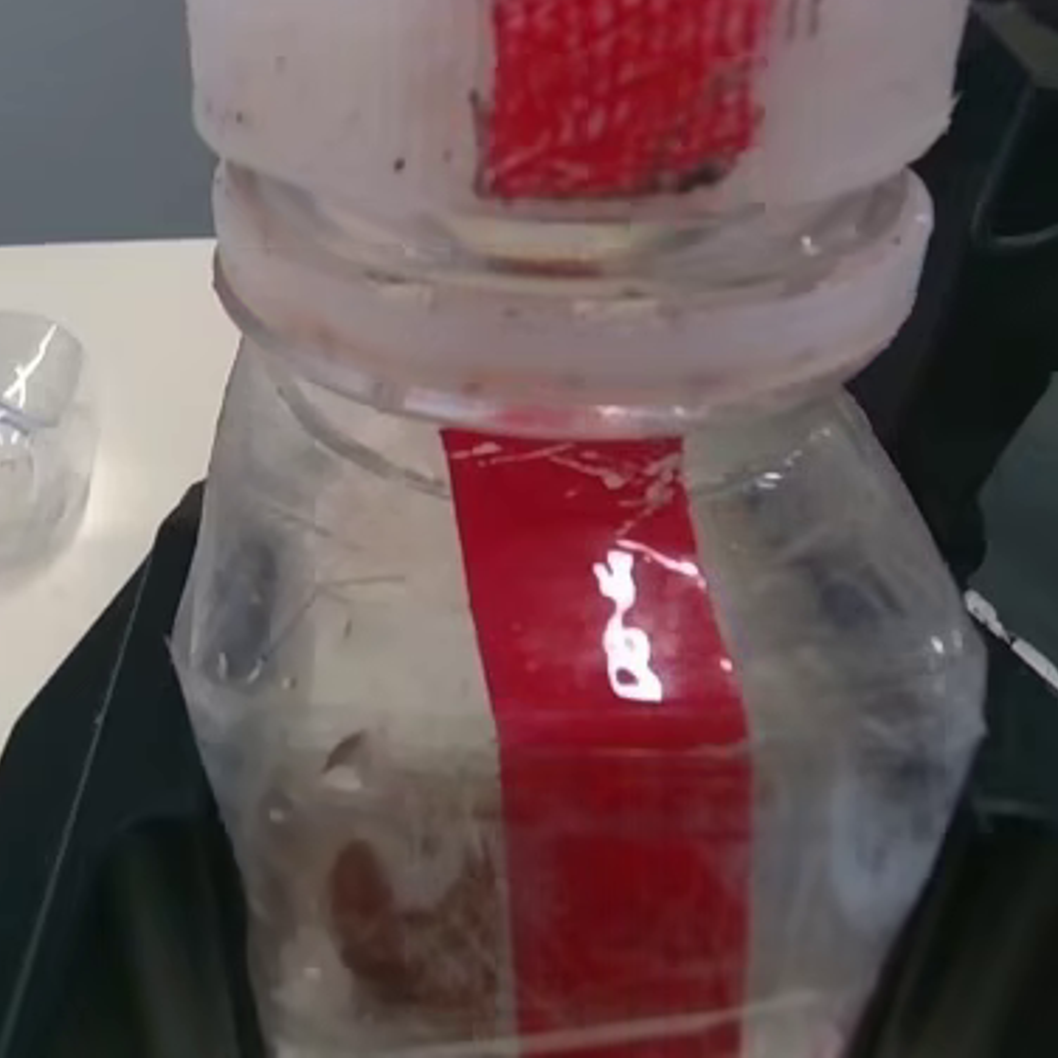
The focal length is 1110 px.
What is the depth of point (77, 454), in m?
0.44
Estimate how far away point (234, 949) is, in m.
0.06
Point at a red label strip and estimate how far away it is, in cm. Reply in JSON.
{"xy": [620, 721], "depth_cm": 5.5}
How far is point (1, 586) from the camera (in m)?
0.40
